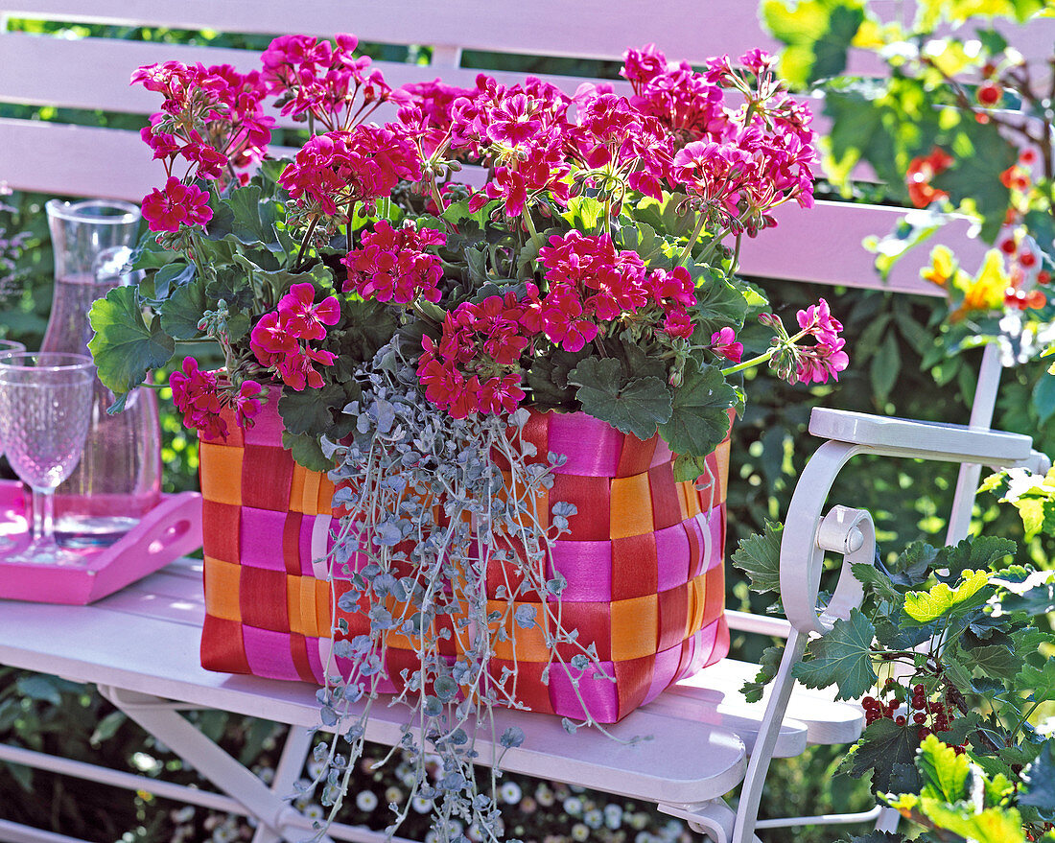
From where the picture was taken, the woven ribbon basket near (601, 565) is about 107.2 centimetres away.
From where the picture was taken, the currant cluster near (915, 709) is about 110.3 centimetres away.
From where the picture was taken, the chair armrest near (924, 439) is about 109.7 centimetres away.
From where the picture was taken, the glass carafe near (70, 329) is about 145.6 centimetres away.
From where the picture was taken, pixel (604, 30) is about 144.6 centimetres away.
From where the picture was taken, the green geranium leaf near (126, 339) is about 112.5 centimetres away.
